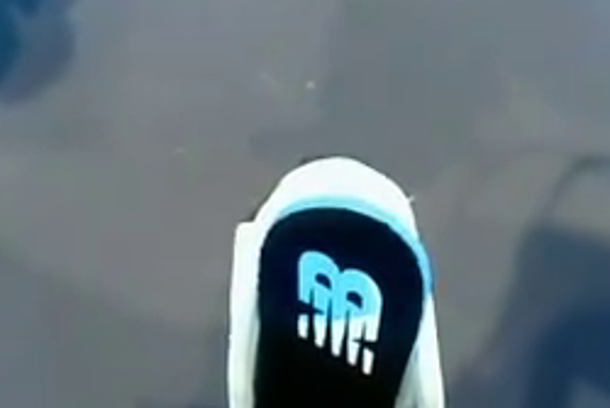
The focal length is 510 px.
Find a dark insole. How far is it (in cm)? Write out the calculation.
Pixel: (342, 294)
Opposite edges: (261, 325), (410, 350)
Apparent size = sqrt((410 - 261)^2 + (350 - 325)^2) = 151 px
Real size: about 5.3 cm
Depth = focal length * real size / apparent size = 510 * 5.3 / 151 = 17.9 cm
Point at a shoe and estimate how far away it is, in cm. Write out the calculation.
Pixel: (333, 350)
Opposite edges: (228, 362), (440, 362)
Apparent size = 440 - 228 = 212 px
Real size: about 7.8 cm
Depth = focal length * real size / apparent size = 510 * 7.8 / 212 = 18.8 cm
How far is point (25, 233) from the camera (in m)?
0.28
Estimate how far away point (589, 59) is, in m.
0.29
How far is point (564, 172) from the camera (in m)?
0.28
